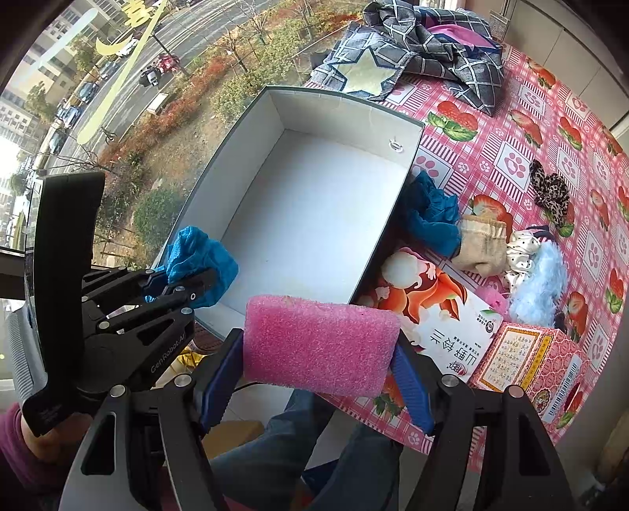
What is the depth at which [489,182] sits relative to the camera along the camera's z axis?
27.3 cm

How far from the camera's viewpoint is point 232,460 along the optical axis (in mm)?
277

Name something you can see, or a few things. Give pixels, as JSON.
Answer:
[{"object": "pink checked strawberry-print cloth", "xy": [511, 130]}]

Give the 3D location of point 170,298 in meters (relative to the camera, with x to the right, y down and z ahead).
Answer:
(-0.093, 0.019, 0.134)

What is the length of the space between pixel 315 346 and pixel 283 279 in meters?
0.209

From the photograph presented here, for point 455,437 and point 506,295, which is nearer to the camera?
point 455,437

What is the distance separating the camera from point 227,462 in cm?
26.8

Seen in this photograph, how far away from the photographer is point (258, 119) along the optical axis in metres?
0.265

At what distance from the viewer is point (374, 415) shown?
0.247m

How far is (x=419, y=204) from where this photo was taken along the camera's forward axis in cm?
24.6

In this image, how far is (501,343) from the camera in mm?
186

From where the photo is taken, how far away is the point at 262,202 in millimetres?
321

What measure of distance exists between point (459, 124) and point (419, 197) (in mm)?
191

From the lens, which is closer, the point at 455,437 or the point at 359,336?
the point at 455,437

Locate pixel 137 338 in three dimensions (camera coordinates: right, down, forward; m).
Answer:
(-0.092, 0.036, 0.096)

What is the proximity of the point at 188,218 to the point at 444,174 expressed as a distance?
0.335m

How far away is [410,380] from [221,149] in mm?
278

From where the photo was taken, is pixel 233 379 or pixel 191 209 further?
pixel 191 209
